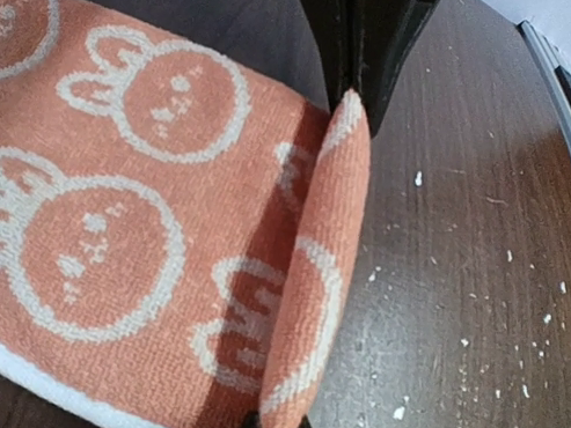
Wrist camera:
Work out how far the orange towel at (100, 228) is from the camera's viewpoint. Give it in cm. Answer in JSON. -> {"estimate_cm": 9.6}
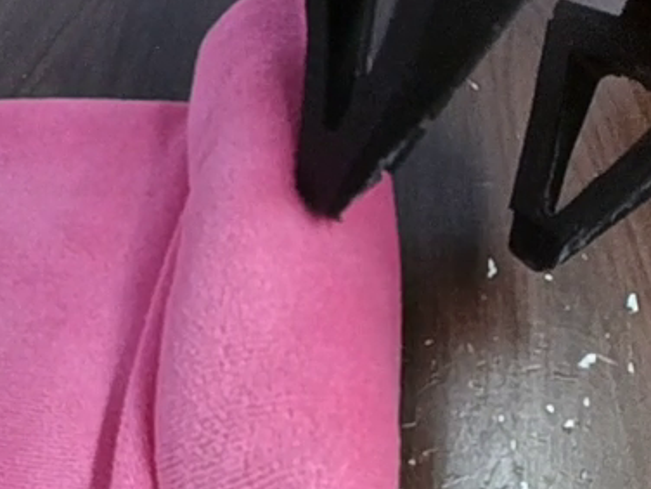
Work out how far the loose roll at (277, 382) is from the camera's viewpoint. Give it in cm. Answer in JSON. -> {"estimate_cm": 9.0}
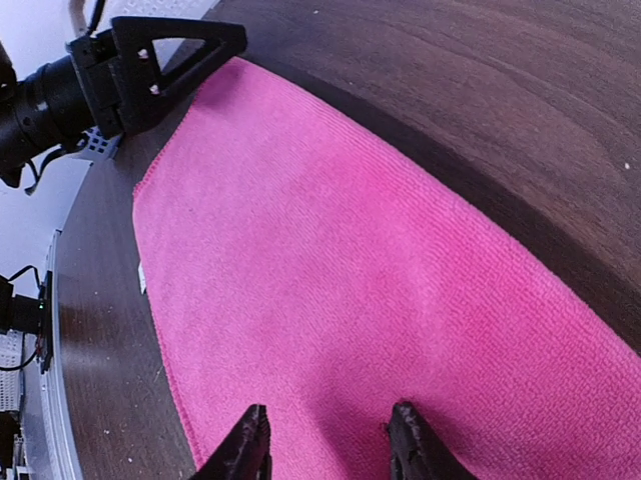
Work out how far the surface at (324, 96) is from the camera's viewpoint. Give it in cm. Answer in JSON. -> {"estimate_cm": 16.5}
